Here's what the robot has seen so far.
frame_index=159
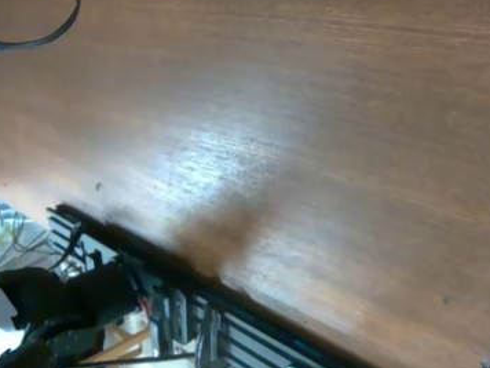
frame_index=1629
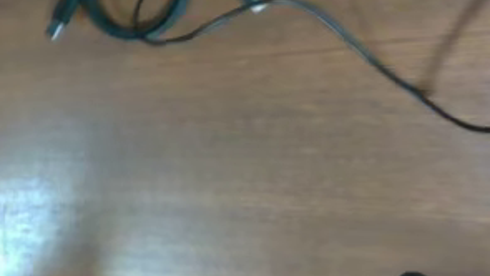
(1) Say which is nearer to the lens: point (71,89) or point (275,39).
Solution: Of point (71,89) and point (275,39), the shallower in depth is point (275,39).
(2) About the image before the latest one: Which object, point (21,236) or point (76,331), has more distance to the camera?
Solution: Out of point (21,236) and point (76,331), the one further from the camera is point (21,236).
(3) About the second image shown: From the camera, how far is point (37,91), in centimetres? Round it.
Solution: The camera is separated from point (37,91) by 42 cm.
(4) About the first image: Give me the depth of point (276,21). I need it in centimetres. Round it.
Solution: The camera sees point (276,21) at a depth of 33 cm.
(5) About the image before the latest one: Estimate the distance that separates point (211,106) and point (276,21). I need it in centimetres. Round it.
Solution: A straight line from point (211,106) to point (276,21) would be 10 cm long.
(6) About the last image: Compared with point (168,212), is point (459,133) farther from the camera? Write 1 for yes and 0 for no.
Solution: 0
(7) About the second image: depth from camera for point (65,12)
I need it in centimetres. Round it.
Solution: The range from the camera to point (65,12) is 37 cm.
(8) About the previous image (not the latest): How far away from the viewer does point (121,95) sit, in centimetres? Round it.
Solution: Point (121,95) sits 48 cm from the camera.
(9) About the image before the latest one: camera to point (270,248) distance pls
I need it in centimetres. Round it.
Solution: The depth of point (270,248) is 39 cm.
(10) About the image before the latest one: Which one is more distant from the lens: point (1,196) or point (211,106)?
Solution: Between point (211,106) and point (1,196), the one that lies farther from the camera is point (1,196).
